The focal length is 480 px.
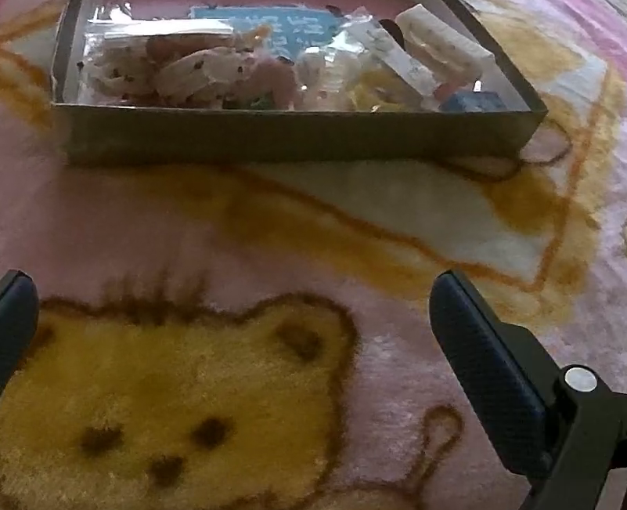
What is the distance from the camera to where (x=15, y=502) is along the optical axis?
0.435 ft

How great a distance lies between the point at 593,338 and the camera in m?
0.24

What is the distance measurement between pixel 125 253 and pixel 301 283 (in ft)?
0.26

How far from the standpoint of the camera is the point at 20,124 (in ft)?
0.73

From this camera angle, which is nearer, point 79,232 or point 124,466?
point 124,466

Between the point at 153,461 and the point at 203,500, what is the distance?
0.074 ft

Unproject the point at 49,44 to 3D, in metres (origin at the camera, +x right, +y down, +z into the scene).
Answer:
(-0.175, -0.136, 0.264)

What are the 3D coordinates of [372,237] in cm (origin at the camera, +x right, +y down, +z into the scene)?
(3.0, -0.8, 24.2)

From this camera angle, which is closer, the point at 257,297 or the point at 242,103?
the point at 257,297

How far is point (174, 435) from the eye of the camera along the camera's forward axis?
0.17m

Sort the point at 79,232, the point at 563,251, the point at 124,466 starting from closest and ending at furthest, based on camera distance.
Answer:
1. the point at 124,466
2. the point at 79,232
3. the point at 563,251

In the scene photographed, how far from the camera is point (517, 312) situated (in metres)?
0.23

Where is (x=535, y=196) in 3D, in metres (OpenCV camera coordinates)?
(0.149, -0.031, 0.297)

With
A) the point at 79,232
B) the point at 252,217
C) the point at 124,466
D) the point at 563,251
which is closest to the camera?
the point at 124,466

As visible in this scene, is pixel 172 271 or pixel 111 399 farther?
pixel 172 271

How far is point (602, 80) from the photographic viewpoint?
0.43 meters

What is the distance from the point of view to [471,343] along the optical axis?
101 mm

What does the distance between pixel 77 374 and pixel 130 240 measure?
0.07 m

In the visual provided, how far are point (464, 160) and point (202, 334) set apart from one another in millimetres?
199

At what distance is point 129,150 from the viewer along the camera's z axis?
0.22 meters

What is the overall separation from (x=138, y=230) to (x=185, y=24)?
0.382 ft

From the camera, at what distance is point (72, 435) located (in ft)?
0.50

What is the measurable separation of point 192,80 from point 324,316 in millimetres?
128
